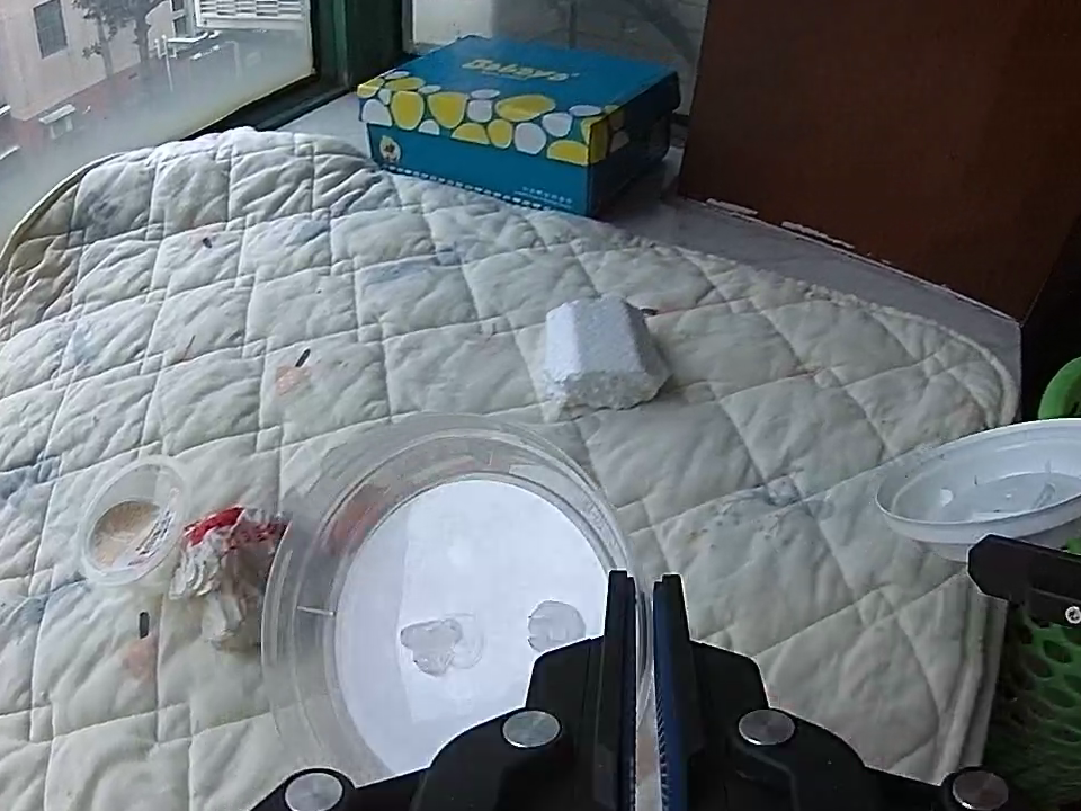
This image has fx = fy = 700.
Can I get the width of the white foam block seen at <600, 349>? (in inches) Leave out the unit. 2.3
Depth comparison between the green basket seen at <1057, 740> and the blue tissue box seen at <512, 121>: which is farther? blue tissue box
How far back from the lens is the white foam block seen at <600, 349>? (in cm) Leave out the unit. 35.5
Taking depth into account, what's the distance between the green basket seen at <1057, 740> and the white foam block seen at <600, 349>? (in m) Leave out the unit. 0.330
